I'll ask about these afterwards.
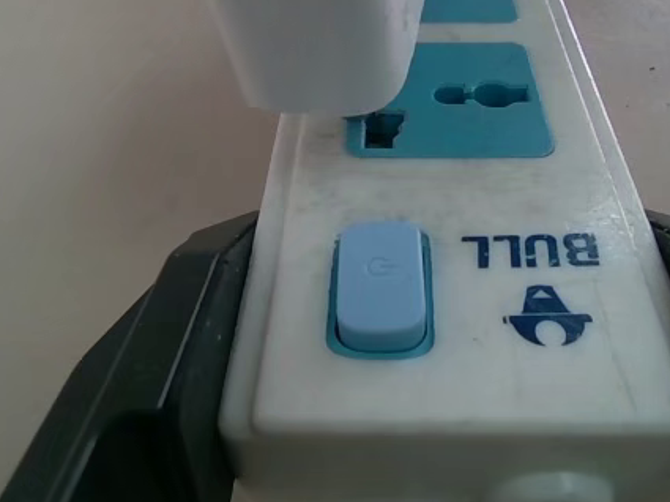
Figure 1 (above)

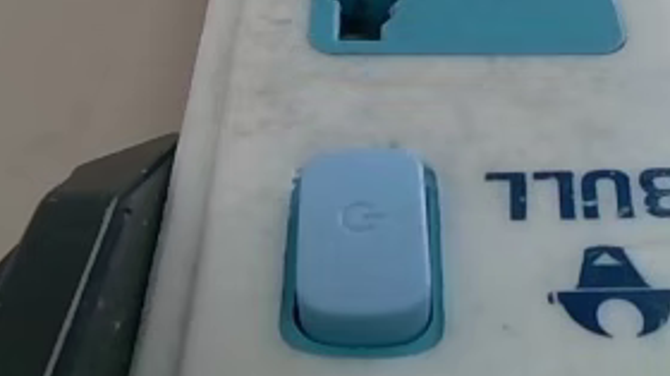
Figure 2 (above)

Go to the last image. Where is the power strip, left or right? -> Right
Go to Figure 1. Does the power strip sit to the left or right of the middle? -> Right
